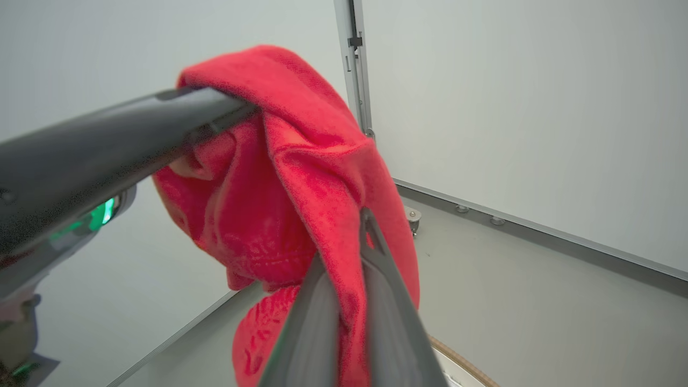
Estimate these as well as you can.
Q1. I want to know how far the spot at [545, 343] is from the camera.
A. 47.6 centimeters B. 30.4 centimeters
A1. A.

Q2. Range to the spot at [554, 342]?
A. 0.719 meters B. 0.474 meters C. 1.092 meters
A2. B.

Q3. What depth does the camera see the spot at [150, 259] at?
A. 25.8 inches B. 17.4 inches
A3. B.

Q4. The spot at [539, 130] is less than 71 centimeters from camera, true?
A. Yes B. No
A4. A.

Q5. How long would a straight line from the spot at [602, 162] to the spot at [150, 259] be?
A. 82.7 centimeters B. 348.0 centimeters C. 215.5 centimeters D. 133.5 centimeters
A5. A.

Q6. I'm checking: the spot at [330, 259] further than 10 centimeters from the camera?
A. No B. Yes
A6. A.

